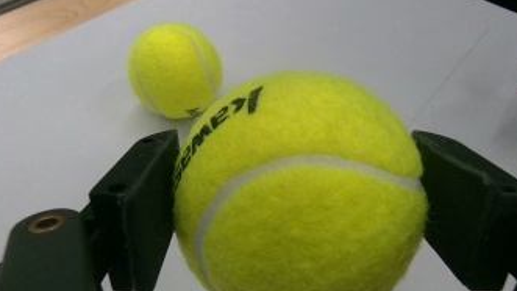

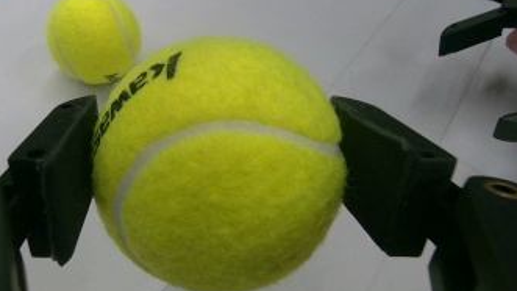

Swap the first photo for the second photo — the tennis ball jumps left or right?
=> Left
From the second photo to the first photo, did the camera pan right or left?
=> Left
